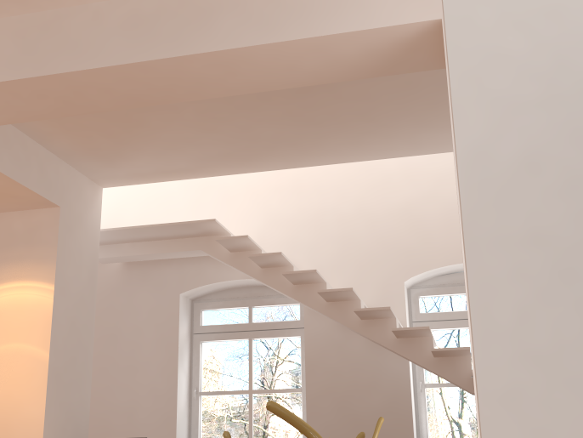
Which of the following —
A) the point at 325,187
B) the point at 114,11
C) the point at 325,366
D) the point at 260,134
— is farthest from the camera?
the point at 325,187

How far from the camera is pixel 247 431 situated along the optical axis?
30.5 feet

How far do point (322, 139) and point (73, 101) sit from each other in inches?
86.6

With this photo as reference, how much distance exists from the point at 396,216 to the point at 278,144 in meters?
1.93

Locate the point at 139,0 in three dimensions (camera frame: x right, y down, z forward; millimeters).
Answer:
(-808, -1164, 4011)

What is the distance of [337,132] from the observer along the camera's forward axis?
5795 mm

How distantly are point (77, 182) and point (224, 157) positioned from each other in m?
1.31

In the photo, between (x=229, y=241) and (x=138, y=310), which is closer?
(x=229, y=241)

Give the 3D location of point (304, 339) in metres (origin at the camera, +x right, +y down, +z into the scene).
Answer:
(0.13, 1.17, 7.31)

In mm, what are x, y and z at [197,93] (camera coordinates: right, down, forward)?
(-531, -706, 4257)

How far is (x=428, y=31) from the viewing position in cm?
368

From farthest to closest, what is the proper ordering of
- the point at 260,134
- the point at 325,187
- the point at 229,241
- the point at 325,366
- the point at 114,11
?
the point at 325,187, the point at 325,366, the point at 229,241, the point at 260,134, the point at 114,11

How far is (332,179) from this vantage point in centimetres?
772

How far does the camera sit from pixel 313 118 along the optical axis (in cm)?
555

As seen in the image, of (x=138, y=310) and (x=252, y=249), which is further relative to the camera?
(x=138, y=310)

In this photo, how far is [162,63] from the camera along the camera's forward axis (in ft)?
12.8

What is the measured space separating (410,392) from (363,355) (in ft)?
1.81

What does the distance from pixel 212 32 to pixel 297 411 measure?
6326 millimetres

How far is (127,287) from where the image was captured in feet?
25.9

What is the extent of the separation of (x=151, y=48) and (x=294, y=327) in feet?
14.3

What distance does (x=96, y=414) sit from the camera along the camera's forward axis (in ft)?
24.9

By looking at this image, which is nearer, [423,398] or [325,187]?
[423,398]

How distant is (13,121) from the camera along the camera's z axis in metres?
4.55
